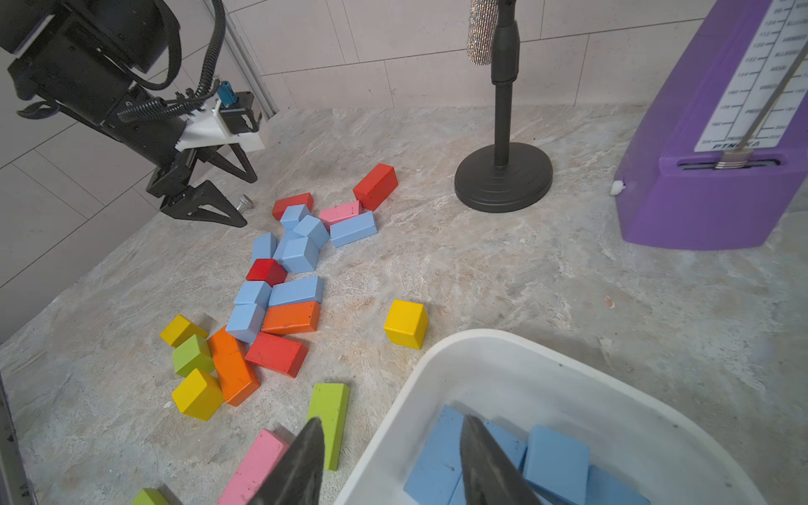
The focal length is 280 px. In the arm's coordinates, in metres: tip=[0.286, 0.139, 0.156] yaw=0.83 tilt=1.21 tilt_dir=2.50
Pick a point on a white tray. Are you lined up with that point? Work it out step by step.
White tray: pixel (498, 376)
Going straight down, the gripper lands at: (443, 483)
Gap right in the image: about 0.048 m
Gap up in the image: about 0.063 m
Image right, in the arm's axes = (cos(yaw), sin(yaw)) = (cos(0.83), sin(0.83)) = (0.675, 0.738)
Image up, in the arm's axes = (-sin(yaw), cos(yaw)) = (-0.738, 0.675)
Move = gap right * image right + gap up * image up = 0.048 * (0.675, 0.738) + 0.063 * (-0.738, 0.675) = (-0.014, 0.078) m
New position = tip + move = (0.286, 0.139) + (-0.014, 0.078) = (0.272, 0.217) m
Distance to move = sqrt((-0.014)^2 + 0.078^2) = 0.079 m
Lined up (within 0.02 m)? 0.079 >= 0.02, so no
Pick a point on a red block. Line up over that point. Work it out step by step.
Red block: pixel (380, 181)
Going straight down, the gripper lands at: (443, 483)
Gap right in the image: about -0.050 m
Gap up in the image: about 0.323 m
Image right, in the arm's axes = (cos(yaw), sin(yaw)) = (cos(0.83), sin(0.83)) = (0.675, 0.738)
Image up, in the arm's axes = (-sin(yaw), cos(yaw)) = (-0.738, 0.675)
Move = gap right * image right + gap up * image up = -0.050 * (0.675, 0.738) + 0.323 * (-0.738, 0.675) = (-0.272, 0.181) m
New position = tip + move = (0.286, 0.139) + (-0.272, 0.181) = (0.014, 0.320) m
Distance to move = sqrt((-0.272)^2 + 0.181^2) = 0.327 m
Lined up before the move (within 0.02 m)? 0.327 >= 0.02, so no
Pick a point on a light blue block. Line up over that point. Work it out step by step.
Light blue block: pixel (354, 228)
Going straight down, the gripper lands at: (443, 483)
Gap right in the image: about -0.087 m
Gap up in the image: about 0.258 m
Image right, in the arm's axes = (cos(yaw), sin(yaw)) = (cos(0.83), sin(0.83)) = (0.675, 0.738)
Image up, in the arm's axes = (-sin(yaw), cos(yaw)) = (-0.738, 0.675)
Move = gap right * image right + gap up * image up = -0.087 * (0.675, 0.738) + 0.258 * (-0.738, 0.675) = (-0.249, 0.110) m
New position = tip + move = (0.286, 0.139) + (-0.249, 0.110) = (0.037, 0.249) m
Distance to move = sqrt((-0.249)^2 + 0.110^2) = 0.272 m
Lined up before the move (within 0.02 m)? 0.272 >= 0.02, so no
